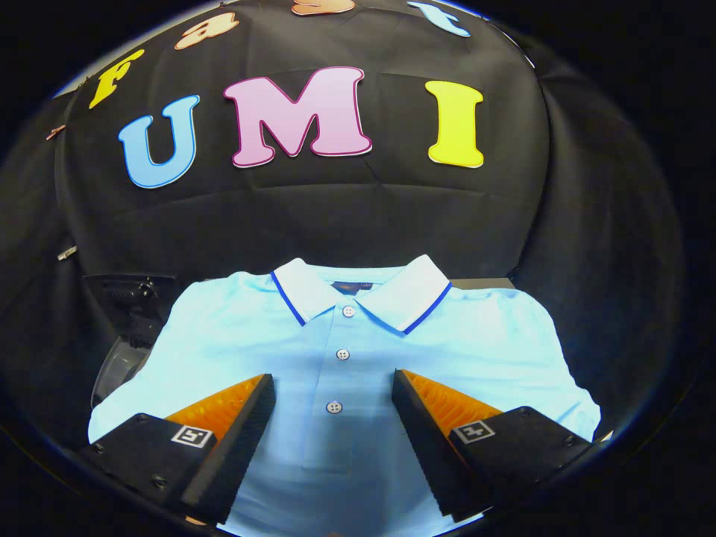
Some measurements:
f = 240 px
| the point at (221, 289) camera depth | 8.7in |
| depth at the point at (234, 237) | 24.5in |
| distance from camera to the black cloth wall near (335, 216) | 24.2in |
| closer one (the dark machine near (130, 328), the point at (124, 286)) | the point at (124, 286) |
| the point at (227, 412) compared to the light blue polo shirt near (343, 350), nearer | the point at (227, 412) |
| further back: the point at (248, 279) or the point at (452, 332) | the point at (248, 279) |
| camera-to-point at (394, 318) distance | 7.1in |
| the point at (394, 318)–the dark machine near (130, 328) distance | 22.7in |
